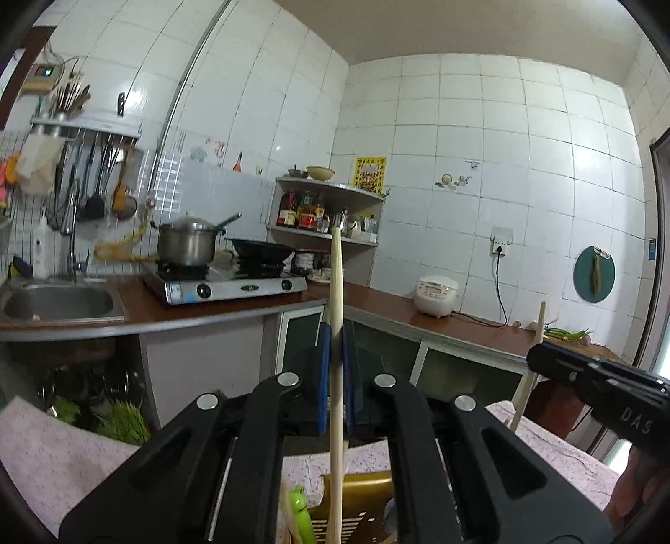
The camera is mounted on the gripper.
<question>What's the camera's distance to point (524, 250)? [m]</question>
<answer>The depth of point (524, 250) is 1.24 metres.</answer>
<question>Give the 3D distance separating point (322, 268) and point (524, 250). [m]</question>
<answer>In the real scene, point (322, 268) and point (524, 250) are separated by 1.34 metres, point to point.</answer>
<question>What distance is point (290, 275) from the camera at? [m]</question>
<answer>The distance from the camera to point (290, 275) is 1.24 metres.</answer>
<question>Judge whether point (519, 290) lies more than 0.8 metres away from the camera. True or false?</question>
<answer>true</answer>
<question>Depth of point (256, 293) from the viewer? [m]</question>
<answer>Seen from the camera, point (256, 293) lies at a depth of 0.99 metres.</answer>
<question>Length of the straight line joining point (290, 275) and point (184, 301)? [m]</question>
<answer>The actual distance between point (290, 275) and point (184, 301) is close to 0.58 metres.</answer>
